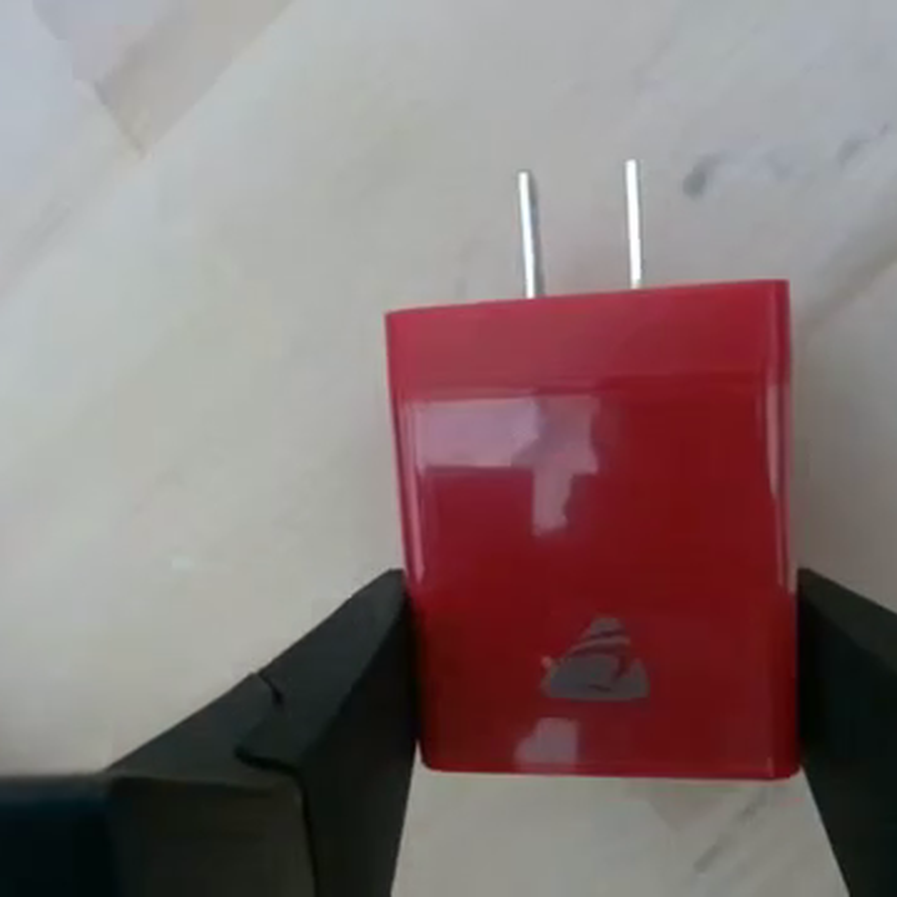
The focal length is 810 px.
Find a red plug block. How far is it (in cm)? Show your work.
Position in the image: (591, 561)
Opposite edges: (586, 294), (600, 775)
Apparent span = sqrt((600 - 586)^2 + (775 - 294)^2) = 481 px
Actual span ≈ 5.4 cm
Distance = focal length * actual span / apparent span = 810 * 5.4 / 481 = 9.1 cm
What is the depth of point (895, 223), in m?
0.112
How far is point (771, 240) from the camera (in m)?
0.116
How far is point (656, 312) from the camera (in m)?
0.086
